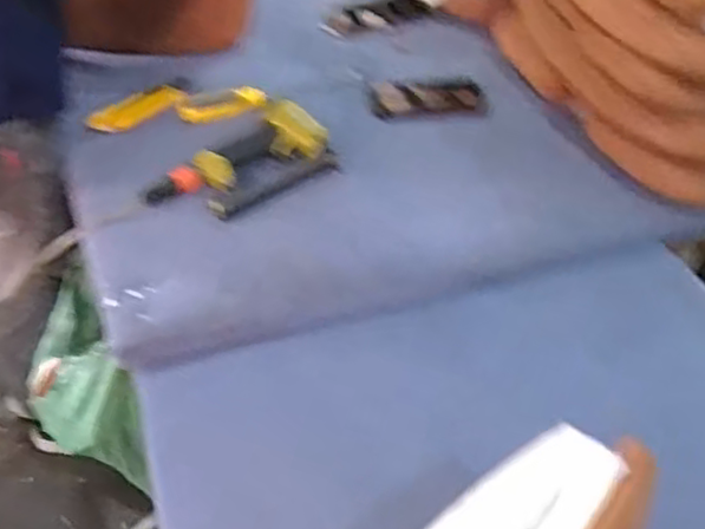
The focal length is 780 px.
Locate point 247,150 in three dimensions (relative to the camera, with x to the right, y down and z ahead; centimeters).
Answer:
(-14.1, -14.4, 105.7)

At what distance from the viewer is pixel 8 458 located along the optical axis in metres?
1.578

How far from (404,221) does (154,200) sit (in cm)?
31.2

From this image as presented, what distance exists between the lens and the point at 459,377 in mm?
866

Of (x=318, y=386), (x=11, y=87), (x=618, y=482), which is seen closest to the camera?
(x=618, y=482)

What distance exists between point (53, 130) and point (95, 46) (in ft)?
0.632

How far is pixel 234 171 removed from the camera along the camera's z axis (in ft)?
3.336

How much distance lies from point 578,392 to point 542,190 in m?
0.309

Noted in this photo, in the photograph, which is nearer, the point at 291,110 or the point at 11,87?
the point at 11,87

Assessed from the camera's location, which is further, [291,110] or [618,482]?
[291,110]

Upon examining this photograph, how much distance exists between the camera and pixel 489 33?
4.233ft

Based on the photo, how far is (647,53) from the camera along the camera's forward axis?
1027 mm

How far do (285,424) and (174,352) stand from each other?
0.496 ft

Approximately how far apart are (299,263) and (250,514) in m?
0.318

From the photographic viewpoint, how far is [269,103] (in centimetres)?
111.0

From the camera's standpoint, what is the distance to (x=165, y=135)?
1083 millimetres

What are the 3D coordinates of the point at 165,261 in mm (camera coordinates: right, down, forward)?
(-224, 0, 931)

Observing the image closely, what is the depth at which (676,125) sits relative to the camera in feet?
3.293

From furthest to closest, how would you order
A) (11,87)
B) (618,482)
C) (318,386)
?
(11,87)
(318,386)
(618,482)

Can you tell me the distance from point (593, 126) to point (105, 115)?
657 millimetres

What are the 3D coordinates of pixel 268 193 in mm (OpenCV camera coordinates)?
(-108, -85, 1006)

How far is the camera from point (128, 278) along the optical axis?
0.918 metres
